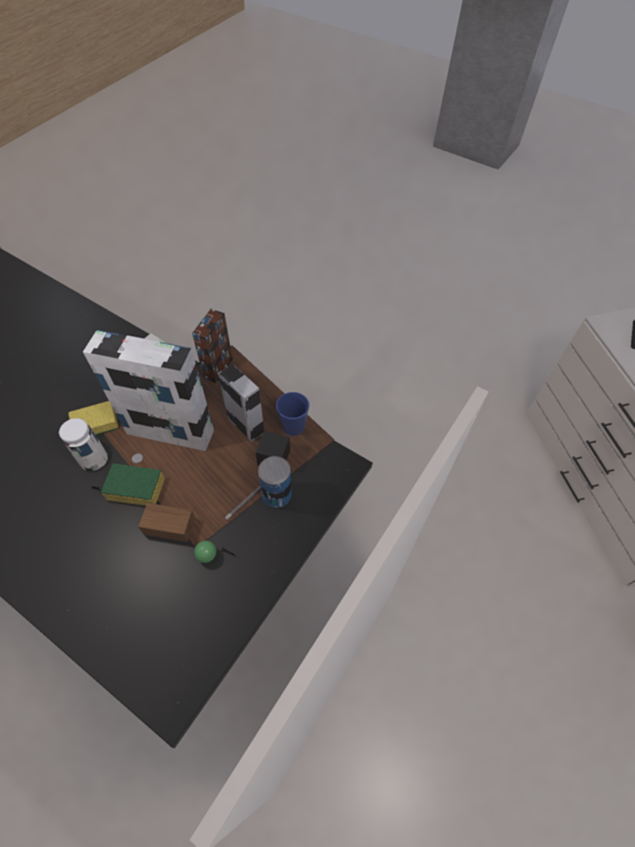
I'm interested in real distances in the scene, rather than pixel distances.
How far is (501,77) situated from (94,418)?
327.0 cm

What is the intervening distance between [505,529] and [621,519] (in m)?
0.412

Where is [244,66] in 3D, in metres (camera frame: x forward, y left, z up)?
(4.322, 0.610, 2.973)

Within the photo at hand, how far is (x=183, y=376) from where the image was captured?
39.61 inches

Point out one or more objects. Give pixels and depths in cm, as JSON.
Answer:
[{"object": "box", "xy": [241, 402], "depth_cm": 112.9}]

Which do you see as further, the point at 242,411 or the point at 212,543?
the point at 242,411

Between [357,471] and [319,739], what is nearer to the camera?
[357,471]

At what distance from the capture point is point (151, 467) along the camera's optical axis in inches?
47.39

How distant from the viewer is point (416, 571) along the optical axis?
199.6 cm

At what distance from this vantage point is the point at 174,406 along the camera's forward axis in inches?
43.09

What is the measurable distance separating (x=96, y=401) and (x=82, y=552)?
0.395 metres

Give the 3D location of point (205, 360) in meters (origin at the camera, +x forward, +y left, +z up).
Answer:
(1.276, 0.275, 0.156)

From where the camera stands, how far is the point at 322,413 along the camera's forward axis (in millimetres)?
2396

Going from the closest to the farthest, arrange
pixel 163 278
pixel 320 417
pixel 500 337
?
pixel 320 417
pixel 500 337
pixel 163 278

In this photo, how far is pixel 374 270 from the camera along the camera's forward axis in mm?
2948

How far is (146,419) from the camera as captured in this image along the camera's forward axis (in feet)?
3.838

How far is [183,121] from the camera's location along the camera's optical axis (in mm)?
3818

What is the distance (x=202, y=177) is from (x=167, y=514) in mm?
2987
